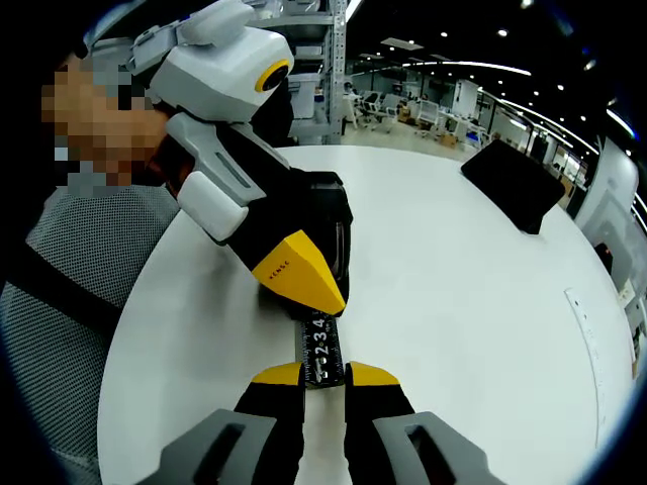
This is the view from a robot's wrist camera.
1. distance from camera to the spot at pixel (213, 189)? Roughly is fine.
8 cm
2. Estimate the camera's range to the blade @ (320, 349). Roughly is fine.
12 cm
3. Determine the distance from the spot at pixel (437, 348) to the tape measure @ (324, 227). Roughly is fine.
12 cm
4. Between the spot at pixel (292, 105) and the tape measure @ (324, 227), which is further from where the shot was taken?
the spot at pixel (292, 105)
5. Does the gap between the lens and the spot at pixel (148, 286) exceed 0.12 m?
yes
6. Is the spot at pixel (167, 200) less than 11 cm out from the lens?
no
